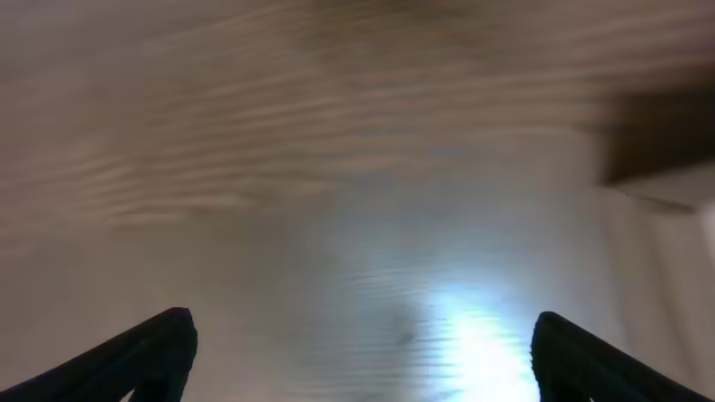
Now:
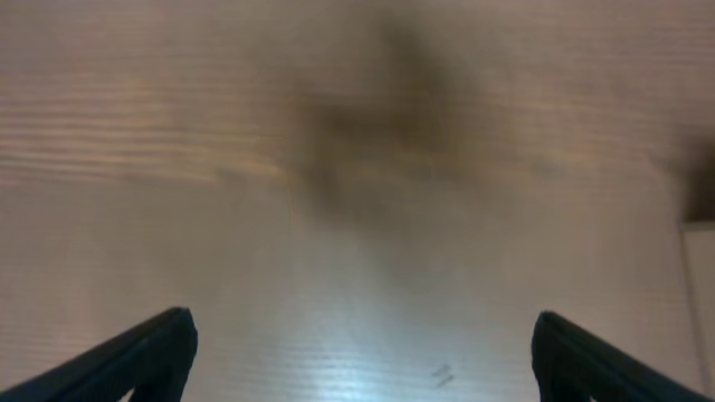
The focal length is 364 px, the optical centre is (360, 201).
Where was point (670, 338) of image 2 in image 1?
[596, 283]
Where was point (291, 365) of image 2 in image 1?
[286, 351]
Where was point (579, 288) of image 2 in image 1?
[513, 255]
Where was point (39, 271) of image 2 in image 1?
[75, 314]
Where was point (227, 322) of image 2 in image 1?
[228, 327]
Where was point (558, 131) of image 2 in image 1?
[480, 109]
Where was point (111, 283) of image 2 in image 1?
[131, 313]
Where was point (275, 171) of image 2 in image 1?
[228, 200]
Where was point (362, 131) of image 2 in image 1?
[293, 147]
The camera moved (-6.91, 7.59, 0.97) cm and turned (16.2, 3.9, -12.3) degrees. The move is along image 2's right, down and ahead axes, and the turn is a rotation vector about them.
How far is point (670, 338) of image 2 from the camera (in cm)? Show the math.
Match in image 1: (596, 283)
Lens distortion: small
Corrected for the turn = (596, 283) rotated by (-16.2, -3.9, 12.3) degrees = (554, 448)
Parallax in x = 554 − 670 = -116 px
Pixels from centre = 554 − 360 = 194 px
Depth = (focal length × move right − pixels from centre × move ahead) ÷ parallax = (364 × (-6.91) − 194 × 0.97) ÷ (-116) = (-2515.24 − 188.18) ÷ (-116) = -2703.42 ÷ (-116) = 23.3 cm
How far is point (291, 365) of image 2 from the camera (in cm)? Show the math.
Match in image 1: (286, 351)
Lens distortion: small
Corrected for the turn = (286, 351) rotated by (-16.2, -3.9, 12.3) degrees = (195, 468)
Parallax in y = 468 − 365 = 103 px
Pixels from centre = 468 − 201 = 267 px
Depth = (focal length × move down − pixels from centre × move ahead) ÷ parallax = (364 × 7.59 − 267 × 0.97) ÷ 103 = (2762.76 − 258.99) ÷ 103 = 2503.77 ÷ 103 = 24.3 cm
